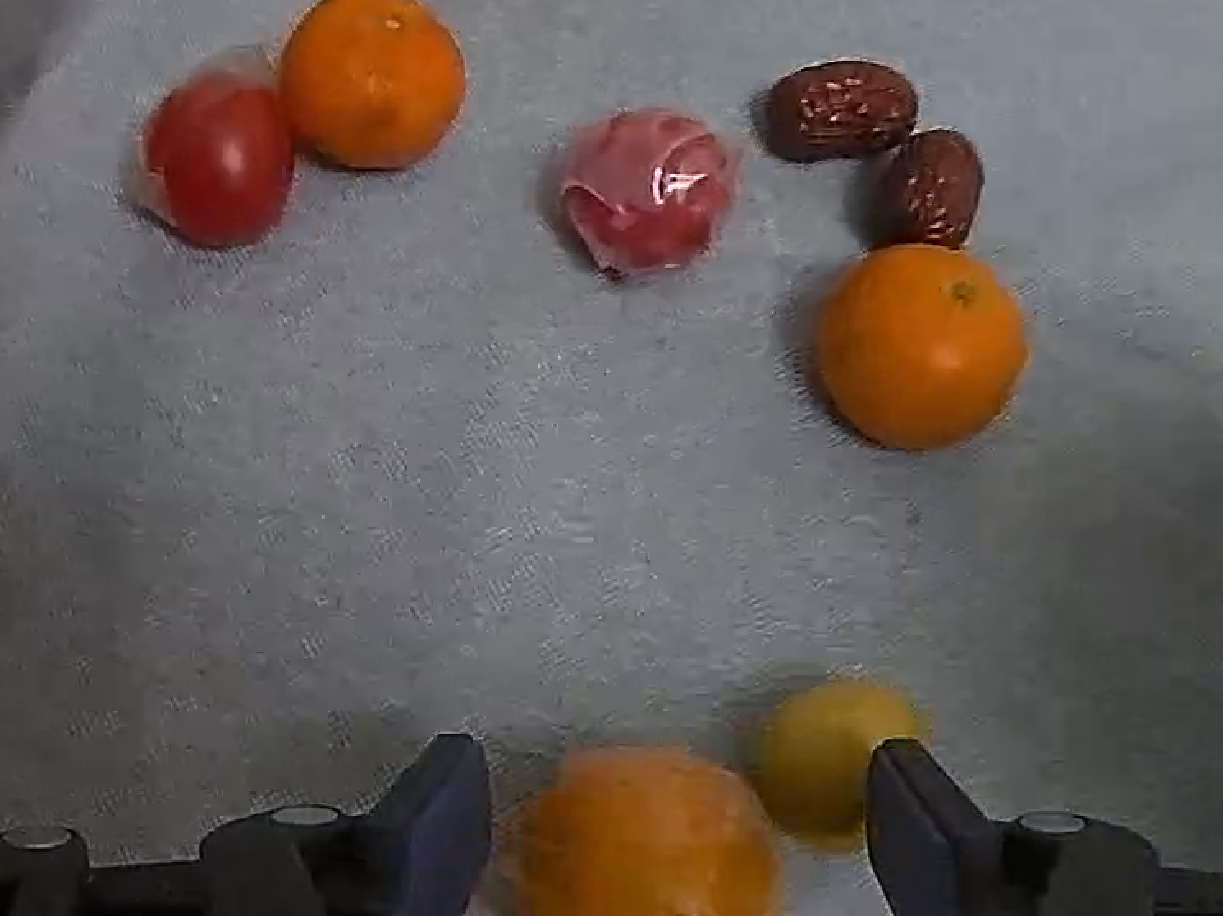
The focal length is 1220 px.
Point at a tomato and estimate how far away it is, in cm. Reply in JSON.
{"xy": [215, 164], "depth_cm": 21.7}
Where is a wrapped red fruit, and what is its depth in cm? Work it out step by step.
Pixel: (650, 189)
Opposite edges: (583, 252), (707, 128)
Size in the image = sqrt((707 - 583)^2 + (252 - 128)^2) = 175 px
Physical size ≈ 3.4 cm
Distance from the camera = focal length * physical size / size in the image = 1220 * 3.4 / 175 = 23.7 cm
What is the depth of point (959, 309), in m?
0.222
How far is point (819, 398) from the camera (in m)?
0.240
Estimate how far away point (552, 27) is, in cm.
27.1
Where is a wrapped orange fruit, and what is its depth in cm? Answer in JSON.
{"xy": [642, 900], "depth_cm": 13.7}
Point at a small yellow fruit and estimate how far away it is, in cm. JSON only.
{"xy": [823, 755], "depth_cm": 18.4}
